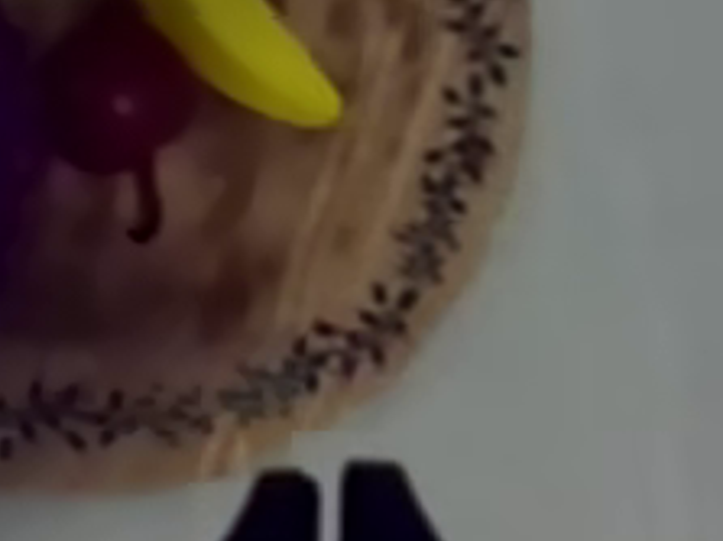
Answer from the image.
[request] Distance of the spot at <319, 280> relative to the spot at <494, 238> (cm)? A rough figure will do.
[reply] It's about 7 cm.
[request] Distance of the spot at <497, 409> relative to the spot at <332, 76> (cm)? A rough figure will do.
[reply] It's about 13 cm.
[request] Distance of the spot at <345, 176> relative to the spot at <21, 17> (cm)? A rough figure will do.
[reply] It's about 12 cm.
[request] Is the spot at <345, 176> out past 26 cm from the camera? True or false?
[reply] True
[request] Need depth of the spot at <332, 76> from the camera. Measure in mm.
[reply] 417 mm, roughly.
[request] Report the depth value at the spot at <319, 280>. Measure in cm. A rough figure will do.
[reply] 41 cm.
